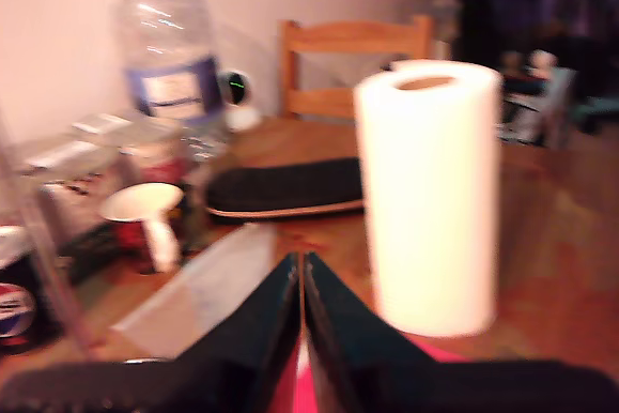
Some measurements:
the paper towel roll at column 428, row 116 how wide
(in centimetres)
9.9 cm
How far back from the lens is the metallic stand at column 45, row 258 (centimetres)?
31.6 cm
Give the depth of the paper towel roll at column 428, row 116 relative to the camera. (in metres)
0.332 m
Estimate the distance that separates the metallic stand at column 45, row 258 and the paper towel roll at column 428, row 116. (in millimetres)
271 mm
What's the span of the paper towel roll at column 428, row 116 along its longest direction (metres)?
0.233 m
